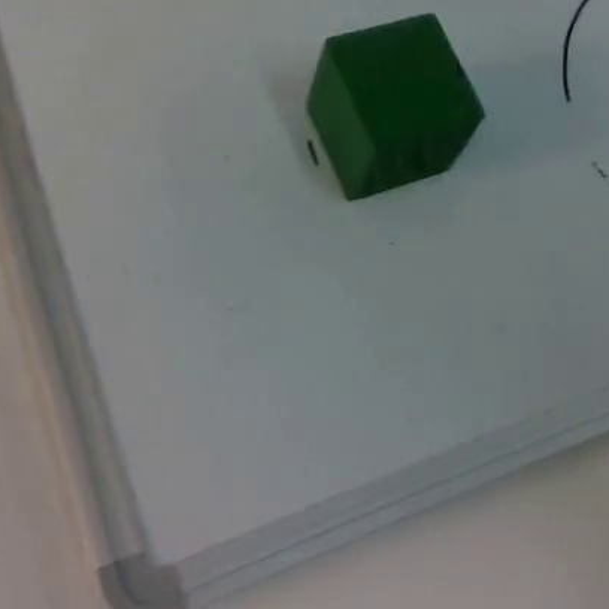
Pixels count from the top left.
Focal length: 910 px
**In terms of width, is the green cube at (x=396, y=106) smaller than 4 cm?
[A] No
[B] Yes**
[A] No

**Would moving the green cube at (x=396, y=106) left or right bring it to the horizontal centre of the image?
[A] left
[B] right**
[A] left

